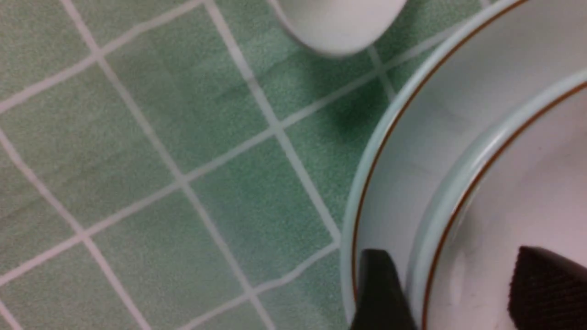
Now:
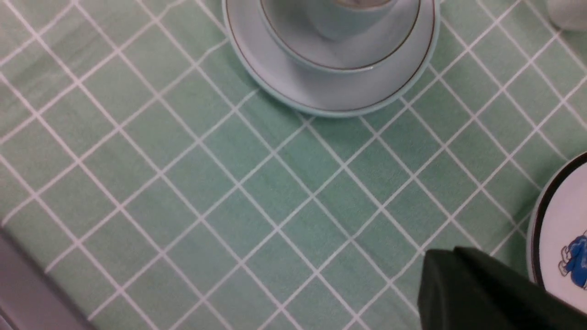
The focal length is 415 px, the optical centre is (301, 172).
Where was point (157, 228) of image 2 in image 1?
out of view
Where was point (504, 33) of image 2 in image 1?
out of view
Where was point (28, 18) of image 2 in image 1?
out of view
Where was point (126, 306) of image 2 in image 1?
out of view
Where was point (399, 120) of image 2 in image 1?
out of view
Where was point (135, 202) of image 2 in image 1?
out of view
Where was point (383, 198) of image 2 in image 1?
out of view
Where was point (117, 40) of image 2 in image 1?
[83, 211]
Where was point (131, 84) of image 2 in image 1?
[103, 311]
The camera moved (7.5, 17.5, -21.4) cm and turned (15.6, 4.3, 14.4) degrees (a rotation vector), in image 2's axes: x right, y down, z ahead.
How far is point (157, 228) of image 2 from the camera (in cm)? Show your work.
Same point in image 1: out of view, so can't triangulate
Estimated depth ≈ 32.8 cm
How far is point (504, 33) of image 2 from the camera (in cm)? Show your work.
Same point in image 1: out of view, so can't triangulate
Estimated depth ≈ 39.0 cm
